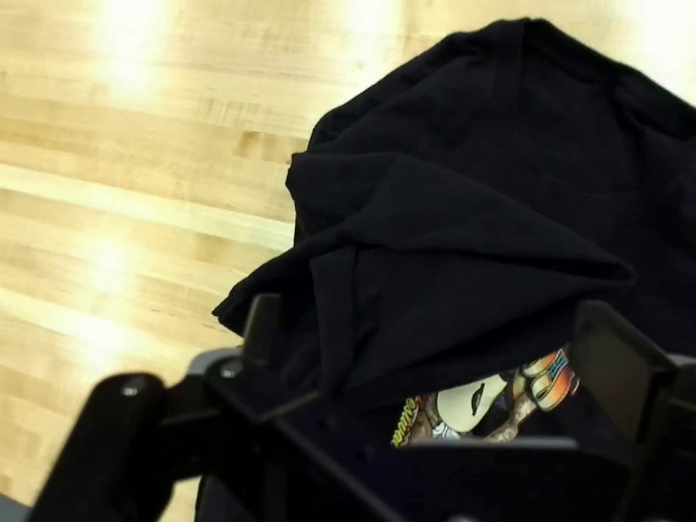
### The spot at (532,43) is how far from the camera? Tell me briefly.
The spot at (532,43) sits 41.9 centimetres from the camera.

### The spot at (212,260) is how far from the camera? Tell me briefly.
The spot at (212,260) sits 50.7 centimetres from the camera.

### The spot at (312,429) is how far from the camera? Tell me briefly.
The spot at (312,429) sits 9.0 centimetres from the camera.

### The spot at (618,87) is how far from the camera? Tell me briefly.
The spot at (618,87) sits 40.6 centimetres from the camera.

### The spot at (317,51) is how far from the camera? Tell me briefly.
The spot at (317,51) sits 49.6 centimetres from the camera.

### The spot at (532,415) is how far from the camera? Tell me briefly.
The spot at (532,415) sits 39.1 centimetres from the camera.

